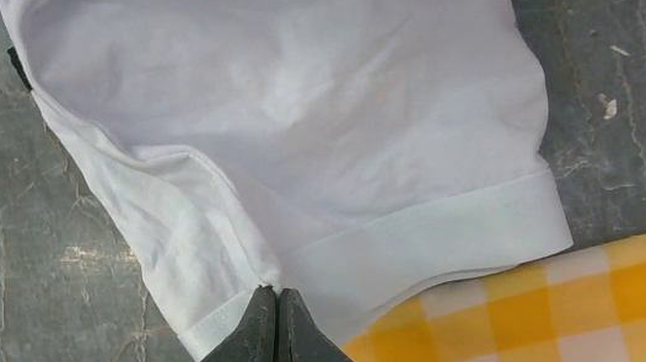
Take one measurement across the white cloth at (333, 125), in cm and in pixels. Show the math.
Actual size ≈ 17.5 cm
Edge pixels: (71, 153), (546, 104)
Apparent size = √((546 − 71)² + (153 − 104)²) = 478 px
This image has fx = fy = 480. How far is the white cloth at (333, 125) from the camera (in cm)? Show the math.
Depth = focal length × actual size / apparent size = 480 × 17.5 / 478 = 17.6 cm
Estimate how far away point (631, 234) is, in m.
0.21
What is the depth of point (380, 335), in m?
0.22
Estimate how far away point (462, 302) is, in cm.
21.1
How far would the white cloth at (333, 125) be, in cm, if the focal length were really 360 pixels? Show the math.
Depth = focal length × actual size / apparent size = 360 × 17.5 / 478 = 13.2 cm
